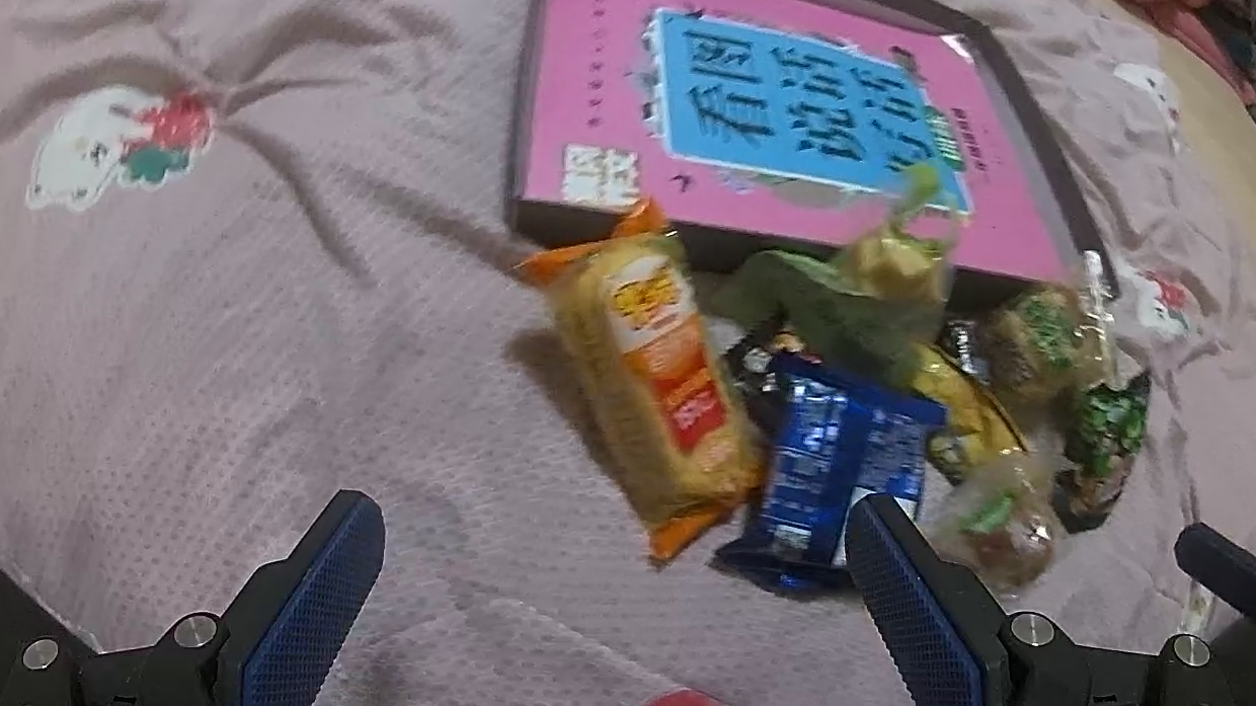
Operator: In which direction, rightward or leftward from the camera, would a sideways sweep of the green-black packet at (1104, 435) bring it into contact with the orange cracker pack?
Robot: Leftward.
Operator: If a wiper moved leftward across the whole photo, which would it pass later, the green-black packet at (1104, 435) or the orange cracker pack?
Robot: The orange cracker pack.
